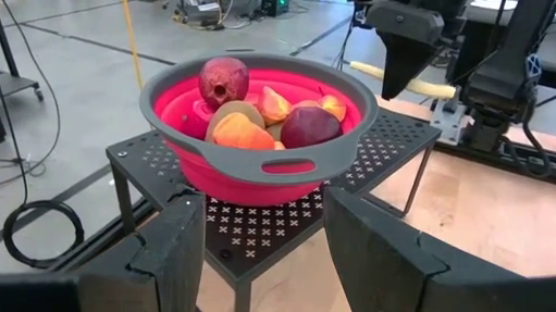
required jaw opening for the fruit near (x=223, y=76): 4.3 cm
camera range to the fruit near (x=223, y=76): 30.0 cm
